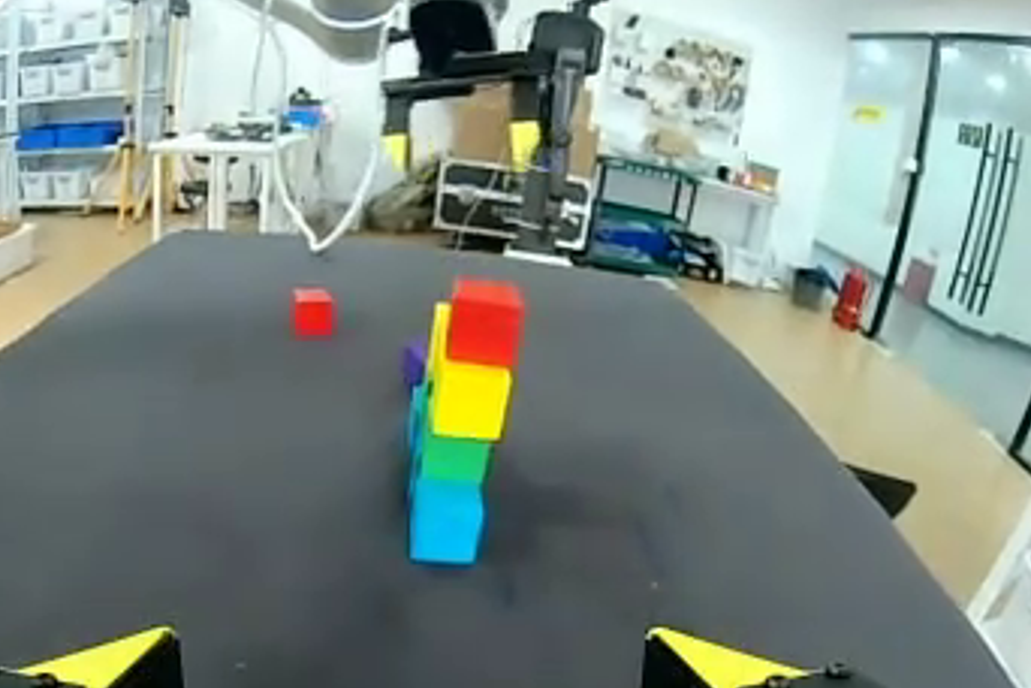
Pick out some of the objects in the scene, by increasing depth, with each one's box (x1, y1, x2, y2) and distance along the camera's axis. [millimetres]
- red cube: [446, 278, 525, 368]; 270 mm
- yellow cube: [428, 359, 512, 444]; 278 mm
- green cube: [419, 422, 494, 486]; 287 mm
- blue cube: [410, 477, 485, 564]; 289 mm
- red cube: [292, 287, 335, 338]; 508 mm
- white table: [148, 130, 311, 241]; 2091 mm
- cardboard box: [449, 88, 600, 181]; 3733 mm
- red fire extinguisher: [832, 269, 868, 332]; 3833 mm

